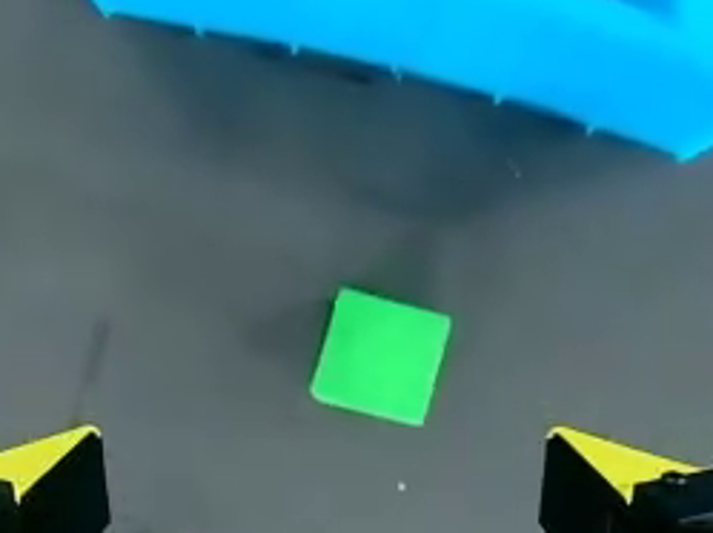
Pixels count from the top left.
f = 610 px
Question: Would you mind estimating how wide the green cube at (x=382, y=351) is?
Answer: About 3.0 cm.

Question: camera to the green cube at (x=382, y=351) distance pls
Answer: About 15.3 cm.

